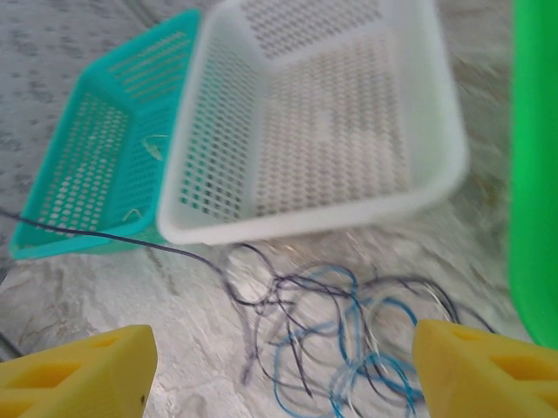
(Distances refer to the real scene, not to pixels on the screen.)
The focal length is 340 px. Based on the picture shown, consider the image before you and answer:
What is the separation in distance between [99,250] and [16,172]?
361 mm

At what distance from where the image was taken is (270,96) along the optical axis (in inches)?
18.72

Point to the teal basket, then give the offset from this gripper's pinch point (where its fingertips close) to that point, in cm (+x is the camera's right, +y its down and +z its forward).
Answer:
(96, 165), offset (-29.8, -10.6, 45.3)

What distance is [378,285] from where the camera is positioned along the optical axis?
30.6 cm

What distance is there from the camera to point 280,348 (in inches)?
12.72

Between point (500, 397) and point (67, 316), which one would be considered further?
point (67, 316)

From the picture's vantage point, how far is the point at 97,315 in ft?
1.506

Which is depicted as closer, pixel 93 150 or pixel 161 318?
pixel 161 318

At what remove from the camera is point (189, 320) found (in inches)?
15.17

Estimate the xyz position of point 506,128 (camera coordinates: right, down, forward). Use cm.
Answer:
(21.0, -7.5, 31.3)

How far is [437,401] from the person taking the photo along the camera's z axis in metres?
0.082

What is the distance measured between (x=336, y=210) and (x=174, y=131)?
21.9 cm

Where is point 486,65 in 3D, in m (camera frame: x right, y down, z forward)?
(0.214, -0.150, 0.350)

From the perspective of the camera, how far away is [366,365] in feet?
0.927

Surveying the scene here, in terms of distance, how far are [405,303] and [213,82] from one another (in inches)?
13.04

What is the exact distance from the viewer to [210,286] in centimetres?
39.3

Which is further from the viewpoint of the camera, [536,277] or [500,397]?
[536,277]

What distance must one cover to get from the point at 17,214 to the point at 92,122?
0.281m
